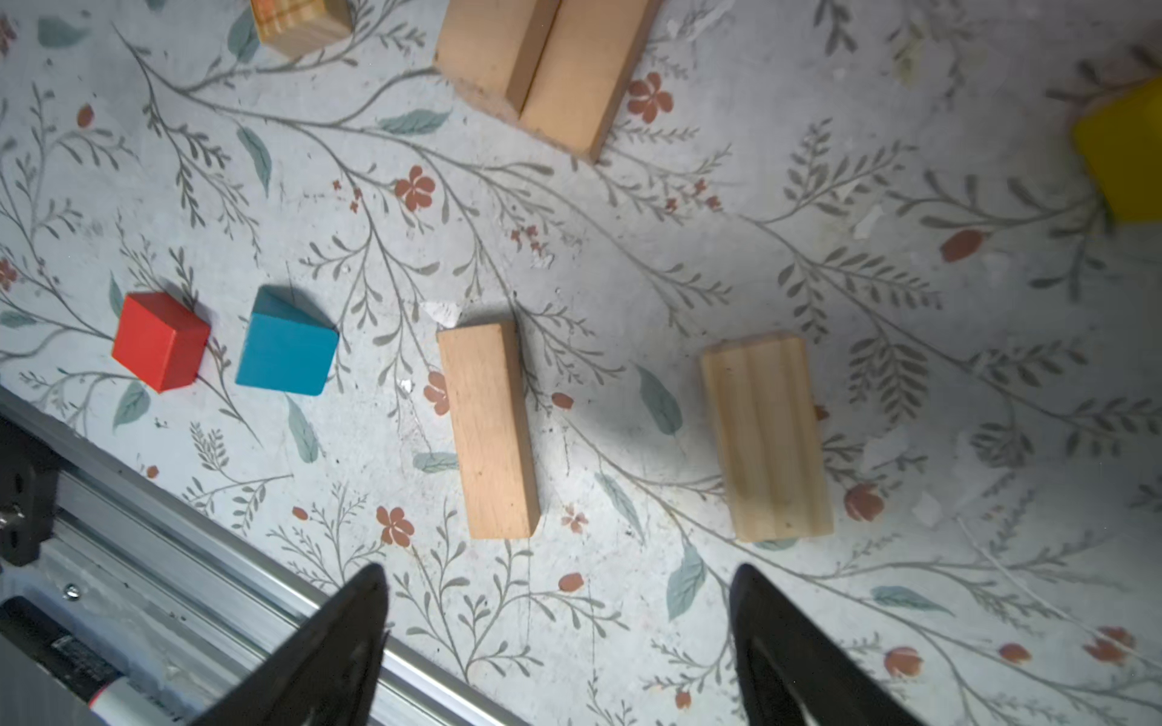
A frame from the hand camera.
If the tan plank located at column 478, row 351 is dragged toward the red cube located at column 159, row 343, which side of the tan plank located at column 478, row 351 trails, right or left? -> right
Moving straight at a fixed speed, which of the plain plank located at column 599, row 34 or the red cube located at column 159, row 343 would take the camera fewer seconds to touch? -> the plain plank
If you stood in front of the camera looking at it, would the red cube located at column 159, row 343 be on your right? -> yes
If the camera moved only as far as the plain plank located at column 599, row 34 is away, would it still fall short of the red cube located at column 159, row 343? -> yes
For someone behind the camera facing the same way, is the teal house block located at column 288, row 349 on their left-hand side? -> yes
